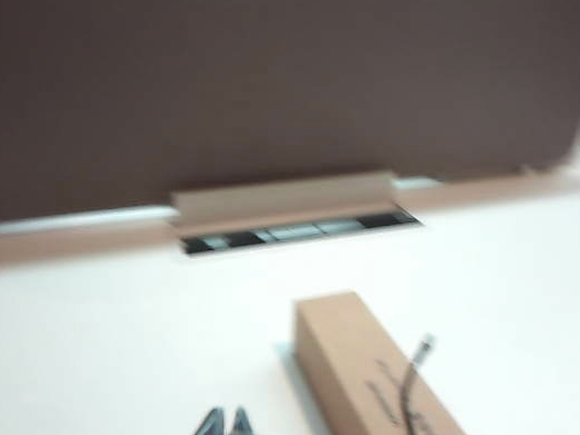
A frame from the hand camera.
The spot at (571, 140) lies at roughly 1005 mm from the camera.
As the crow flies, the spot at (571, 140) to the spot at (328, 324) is 793 mm.
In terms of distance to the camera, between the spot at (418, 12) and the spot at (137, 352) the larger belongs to the spot at (418, 12).
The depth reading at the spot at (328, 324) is 457 mm.
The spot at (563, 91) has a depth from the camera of 937 mm.
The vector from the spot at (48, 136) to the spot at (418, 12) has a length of 564 mm.
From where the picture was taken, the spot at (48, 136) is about 684 mm away.
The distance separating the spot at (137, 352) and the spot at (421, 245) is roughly 431 mm.
